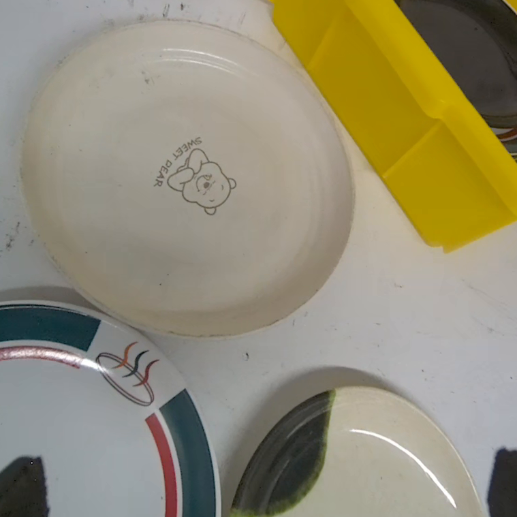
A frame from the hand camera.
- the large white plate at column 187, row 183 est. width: 198 mm
